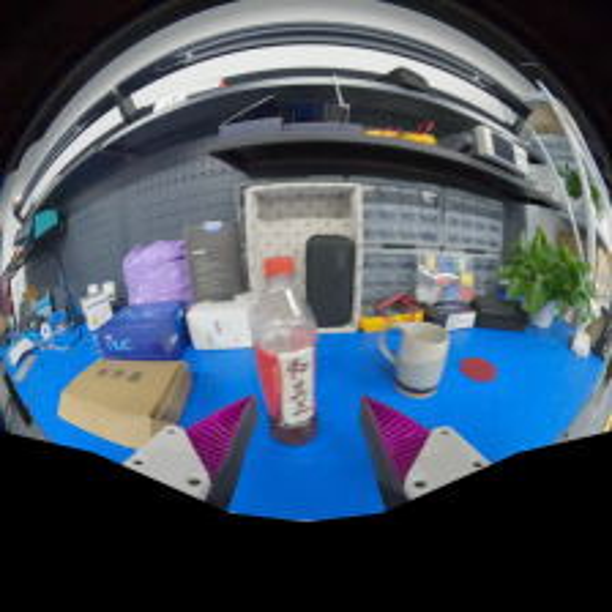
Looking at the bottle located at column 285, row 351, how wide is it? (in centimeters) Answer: 5.8
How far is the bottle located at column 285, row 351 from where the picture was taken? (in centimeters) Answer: 21.5
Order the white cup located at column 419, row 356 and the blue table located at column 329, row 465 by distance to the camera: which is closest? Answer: blue table
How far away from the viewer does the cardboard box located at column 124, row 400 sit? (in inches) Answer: 9.3
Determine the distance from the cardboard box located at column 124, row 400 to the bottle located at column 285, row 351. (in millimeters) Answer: 253
